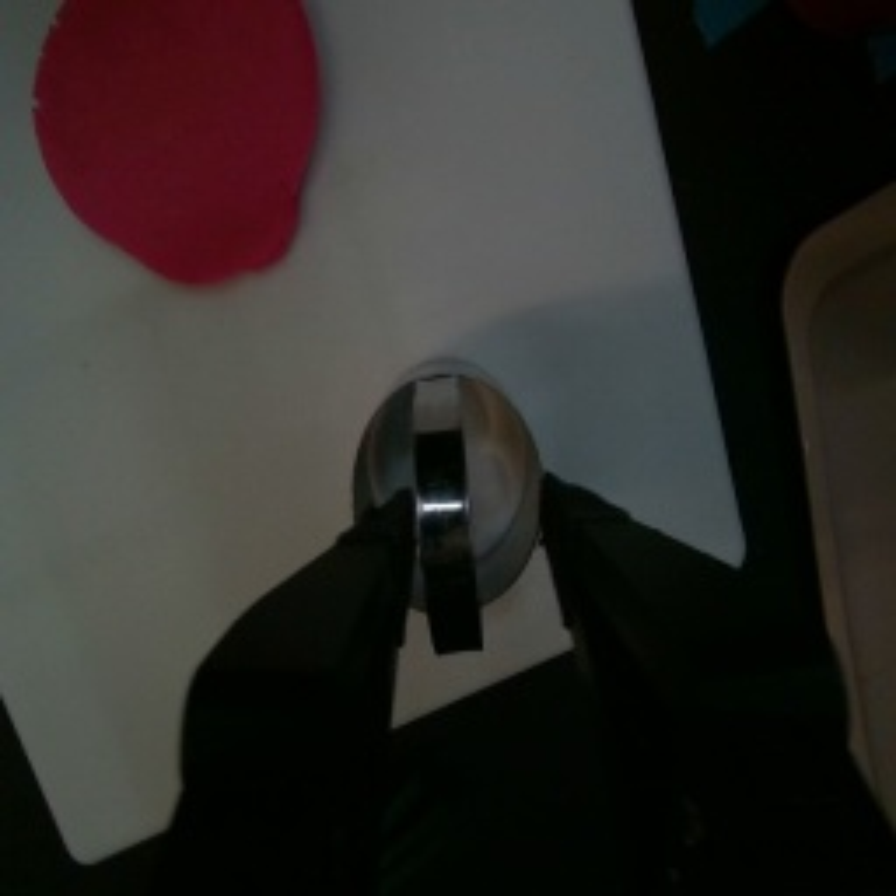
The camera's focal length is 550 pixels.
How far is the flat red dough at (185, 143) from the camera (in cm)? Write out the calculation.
True size ~ 8.6 cm
Opposite edges: (40, 143), (313, 143)
Size in the image = 313 - 40 = 273 px
Distance from the camera = focal length * true size / size in the image = 550 * 8.6 / 273 = 17.3 cm
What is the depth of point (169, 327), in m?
0.18
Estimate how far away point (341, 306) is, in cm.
18.3
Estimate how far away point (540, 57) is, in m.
0.17
